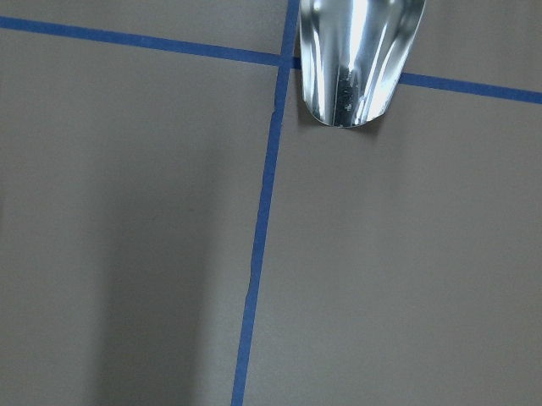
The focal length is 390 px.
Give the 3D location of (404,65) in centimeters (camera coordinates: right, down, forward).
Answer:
(10.5, -10.9, 31.2)

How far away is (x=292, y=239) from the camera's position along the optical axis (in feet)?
1.12

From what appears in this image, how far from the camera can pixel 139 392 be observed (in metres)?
0.34

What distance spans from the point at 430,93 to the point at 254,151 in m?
0.16

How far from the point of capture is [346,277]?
341 millimetres

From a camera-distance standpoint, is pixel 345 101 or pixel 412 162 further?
pixel 412 162

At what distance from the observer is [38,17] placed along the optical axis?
33.4cm

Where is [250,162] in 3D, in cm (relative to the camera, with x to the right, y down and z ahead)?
(-1.9, -3.4, 33.9)

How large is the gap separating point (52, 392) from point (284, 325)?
0.21m

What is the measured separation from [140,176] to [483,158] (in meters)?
0.30

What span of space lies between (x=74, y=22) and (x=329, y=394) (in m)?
0.39

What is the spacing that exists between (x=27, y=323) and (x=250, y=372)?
7.77 inches

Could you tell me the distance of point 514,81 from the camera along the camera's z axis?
341 millimetres

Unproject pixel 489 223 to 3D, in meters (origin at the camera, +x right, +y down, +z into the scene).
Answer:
(0.191, 0.019, 0.342)

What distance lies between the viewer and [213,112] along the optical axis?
33.7cm

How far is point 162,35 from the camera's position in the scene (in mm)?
336

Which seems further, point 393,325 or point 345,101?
point 393,325

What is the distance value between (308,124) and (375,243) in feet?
0.39

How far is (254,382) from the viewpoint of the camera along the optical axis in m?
0.34

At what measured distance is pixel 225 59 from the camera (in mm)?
337
